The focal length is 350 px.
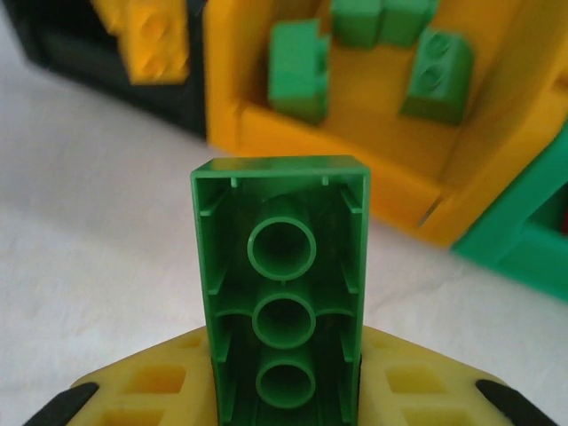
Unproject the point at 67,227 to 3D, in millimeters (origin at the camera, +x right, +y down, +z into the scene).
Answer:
(-134, 8, 218)

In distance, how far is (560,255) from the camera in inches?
5.05

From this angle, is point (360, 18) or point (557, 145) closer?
point (557, 145)

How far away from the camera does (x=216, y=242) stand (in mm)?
75

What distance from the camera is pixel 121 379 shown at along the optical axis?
6.7 centimetres

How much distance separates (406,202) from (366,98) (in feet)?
0.23

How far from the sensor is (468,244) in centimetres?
14.1

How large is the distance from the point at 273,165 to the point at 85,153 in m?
0.20

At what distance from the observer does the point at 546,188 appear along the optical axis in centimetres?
11.2

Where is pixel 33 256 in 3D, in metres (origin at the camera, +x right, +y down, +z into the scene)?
(-0.157, 0.027, 0.220)

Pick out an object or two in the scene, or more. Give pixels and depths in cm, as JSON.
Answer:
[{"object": "orange bin", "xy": [390, 164], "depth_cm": 14.3}, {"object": "green brick", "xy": [284, 266], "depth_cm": 7.3}]

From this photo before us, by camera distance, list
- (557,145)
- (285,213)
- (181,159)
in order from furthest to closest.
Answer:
(181,159), (557,145), (285,213)

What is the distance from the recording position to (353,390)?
0.241ft

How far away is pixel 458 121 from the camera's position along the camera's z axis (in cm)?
17.3

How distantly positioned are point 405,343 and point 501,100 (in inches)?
4.28

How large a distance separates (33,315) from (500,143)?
26.5 cm

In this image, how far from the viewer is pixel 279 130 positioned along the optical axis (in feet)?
0.49

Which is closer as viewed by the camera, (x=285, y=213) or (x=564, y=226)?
(x=285, y=213)
